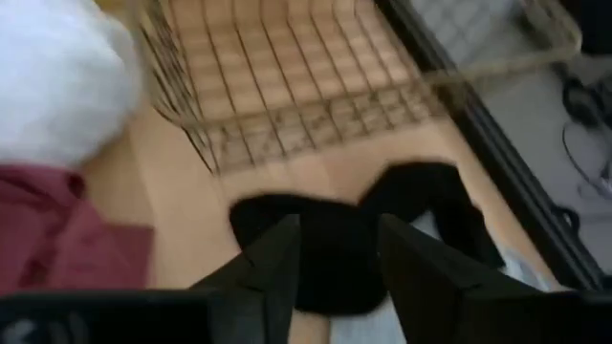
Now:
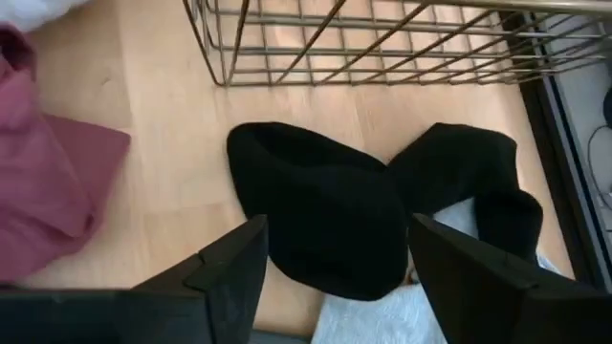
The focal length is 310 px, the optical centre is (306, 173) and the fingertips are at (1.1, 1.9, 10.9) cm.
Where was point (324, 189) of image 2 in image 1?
[310, 234]
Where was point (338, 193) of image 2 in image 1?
[322, 235]
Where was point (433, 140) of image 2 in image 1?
[389, 179]
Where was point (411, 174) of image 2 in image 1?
[376, 207]
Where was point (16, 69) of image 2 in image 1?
[78, 197]
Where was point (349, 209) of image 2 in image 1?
[333, 246]
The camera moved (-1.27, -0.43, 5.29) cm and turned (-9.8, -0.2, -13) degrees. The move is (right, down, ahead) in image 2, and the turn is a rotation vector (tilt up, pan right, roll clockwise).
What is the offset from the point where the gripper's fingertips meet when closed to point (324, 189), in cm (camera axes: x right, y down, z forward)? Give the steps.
Same point in image 1: (310, 234)
Lens distortion: small
Corrected for the turn = (310, 234) rotated by (9.8, 0.2, 13) degrees = (303, 180)
Parallax in x = 303 - 324 = -21 px
Pixels from centre = 303 - 306 = -3 px
Depth = (focal length · move right - pixels from centre · move ahead) / parallax = (310 · (-1.27) - (-3) · 5.29) / (-21) = (-393.7 - (-15.87)) / (-21) = -377.83 / (-21) = 18.0 cm
Right of the camera = (x - centre x) · depth / focal length = (324 - 306) · 18.0 / 310 = 1.0 cm
Down from the camera = (y - centre y) · depth / focal length = (189 - 173) · 18.0 / 310 = 0.9 cm
Offset = (right, down, depth) - fingertips = (1.0, 0.9, 18.0) - (1.1, 1.9, 10.9) = (-0.1, -1.0, 7.1) cm
If I closed now, would that point be between the fingertips? no
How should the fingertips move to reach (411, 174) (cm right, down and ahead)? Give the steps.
Same point in image 1: (376, 207)
Lens distortion: small
Corrected for the turn = (376, 207) rotated by (9.8, 0.2, 13) degrees = (373, 169)
Parallax in x = 373 - 411 = -38 px
Pixels from centre = 373 - 306 = 67 px
Depth = (focal length · move right - pixels from centre · move ahead) / parallax = (310 · (-1.27) - 67 · 5.29) / (-38) = (-393.7 - 354.43) / (-38) = -748.13 / (-38) = 19.7 cm
Right of the camera = (x - centre x) · depth / focal length = (411 - 306) · 19.7 / 310 = 6.7 cm
Down from the camera = (y - centre y) · depth / focal length = (174 - 173) · 19.7 / 310 = 0.1 cm
Offset = (right, down, depth) - fingertips = (6.7, 0.1, 19.7) - (1.1, 1.9, 10.9) = (5.6, -1.8, 8.8) cm
If I closed now, would that point be between the fingertips? no
